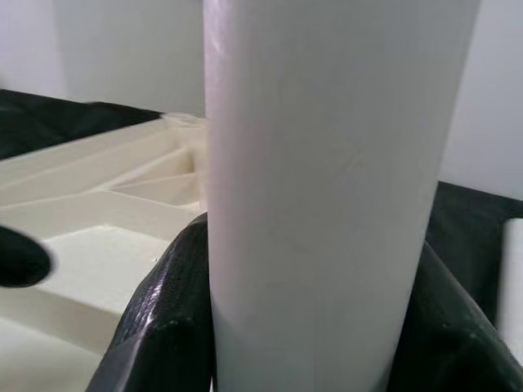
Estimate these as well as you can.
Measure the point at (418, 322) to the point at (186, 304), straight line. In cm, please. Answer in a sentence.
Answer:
The direct distance between the point at (418, 322) and the point at (186, 304) works out to 4.0 centimetres.
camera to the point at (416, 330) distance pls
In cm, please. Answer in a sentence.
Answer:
The camera sees the point at (416, 330) at a depth of 5.6 centimetres.
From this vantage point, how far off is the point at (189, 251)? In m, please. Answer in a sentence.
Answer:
The range from the camera to the point at (189, 251) is 0.066 metres.
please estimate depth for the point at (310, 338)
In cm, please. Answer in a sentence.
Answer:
The point at (310, 338) sits 5.5 centimetres from the camera.
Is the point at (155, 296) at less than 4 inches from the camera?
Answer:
yes
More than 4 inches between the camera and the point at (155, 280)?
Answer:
no
